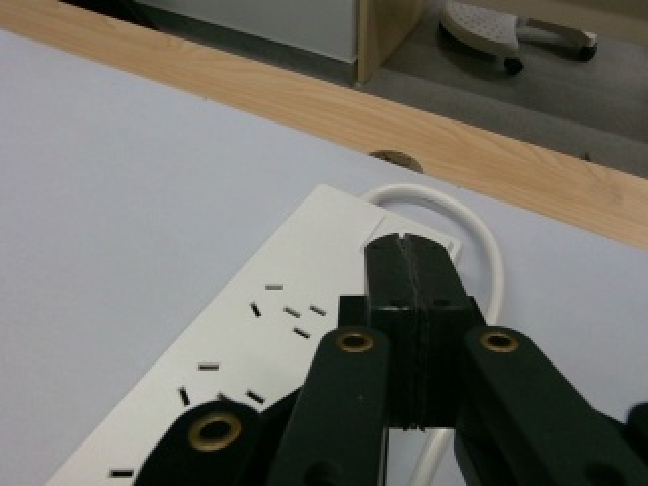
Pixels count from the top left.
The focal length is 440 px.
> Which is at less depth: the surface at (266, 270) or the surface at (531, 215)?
It looks like the surface at (266, 270) is nearer.
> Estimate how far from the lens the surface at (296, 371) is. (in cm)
It's about 17.5 centimeters away.
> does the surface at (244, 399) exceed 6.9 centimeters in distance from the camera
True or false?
true
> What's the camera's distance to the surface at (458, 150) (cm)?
It's roughly 33.2 centimeters from the lens.
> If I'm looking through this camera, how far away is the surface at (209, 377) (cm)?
17.5 centimeters, roughly.
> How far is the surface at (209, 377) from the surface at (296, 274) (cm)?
About 5.8 centimeters apart.
